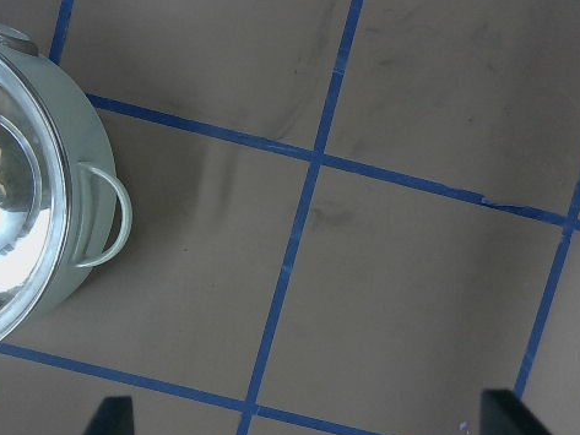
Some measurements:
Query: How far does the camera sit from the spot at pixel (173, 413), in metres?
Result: about 0.527 metres
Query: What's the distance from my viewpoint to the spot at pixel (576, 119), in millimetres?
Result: about 511 millimetres
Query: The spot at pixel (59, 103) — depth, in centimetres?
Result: about 38.6 centimetres
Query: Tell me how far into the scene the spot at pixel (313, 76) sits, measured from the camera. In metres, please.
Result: about 0.494 metres
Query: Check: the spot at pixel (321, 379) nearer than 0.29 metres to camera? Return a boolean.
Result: false
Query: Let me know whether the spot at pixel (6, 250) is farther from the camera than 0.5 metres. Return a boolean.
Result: false
